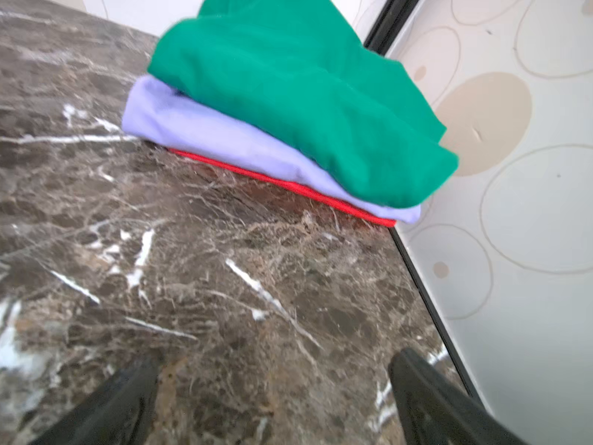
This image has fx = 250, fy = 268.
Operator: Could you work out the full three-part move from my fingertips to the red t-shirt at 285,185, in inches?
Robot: 0.4 inches right / 0.4 inches up / 6.5 inches forward
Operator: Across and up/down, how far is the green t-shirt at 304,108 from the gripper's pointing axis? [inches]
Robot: 0.8 inches right / 3.0 inches up
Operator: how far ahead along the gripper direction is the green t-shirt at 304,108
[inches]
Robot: 5.1 inches
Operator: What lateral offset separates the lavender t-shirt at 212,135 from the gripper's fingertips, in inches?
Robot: 1.9 inches left
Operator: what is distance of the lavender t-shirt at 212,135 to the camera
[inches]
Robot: 7.5 inches
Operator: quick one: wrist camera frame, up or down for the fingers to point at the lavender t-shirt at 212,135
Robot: up
